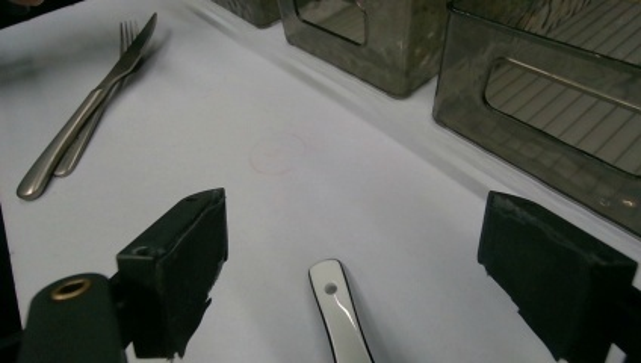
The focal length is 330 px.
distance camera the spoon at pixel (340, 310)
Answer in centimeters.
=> 14.3cm
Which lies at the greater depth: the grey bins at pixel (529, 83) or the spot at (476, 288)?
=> The grey bins at pixel (529, 83)
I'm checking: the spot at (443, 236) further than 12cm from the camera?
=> Yes
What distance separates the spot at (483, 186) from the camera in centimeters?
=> 18.7cm
